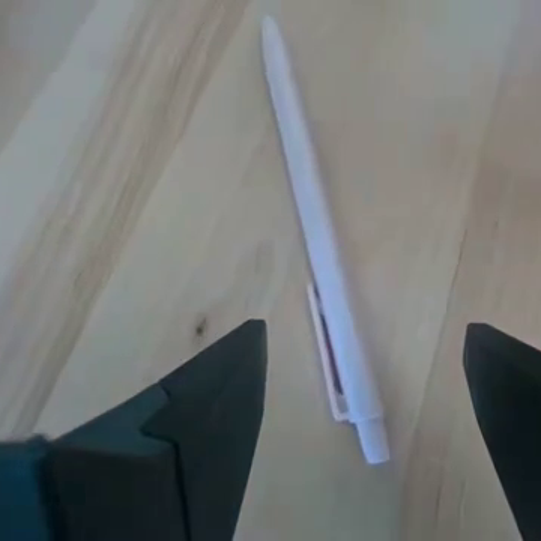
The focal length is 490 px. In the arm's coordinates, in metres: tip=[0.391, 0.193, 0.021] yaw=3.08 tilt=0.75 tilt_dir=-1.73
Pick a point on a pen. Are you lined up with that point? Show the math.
Pen: at (350, 383)
Spot straight below the gripper: (354, 368)
Gap right in the picture ≈ -0.001 m
Gap up in the picture ≈ -0.004 m
Picture right, in the arm's axes = (cos(yaw), sin(yaw)) = (cos(3.08), sin(3.08)) = (-0.998, 0.062)
Picture up, in the arm's axes = (-sin(yaw), cos(yaw)) = (-0.062, -0.998)
Move = gap right × picture right + gap up × picture up = -0.001 × (-0.998, 0.062) + (-0.004) × (-0.062, -0.998) = (0.001, 0.004) m
New position = tip + move = (0.391, 0.193) + (0.001, 0.004) = (0.392, 0.197) m
Distance to move = √(0.001² + 0.004²) = 0.004 m
Lined up (within 0.02 m)? 0.004 < 0.02, so yes
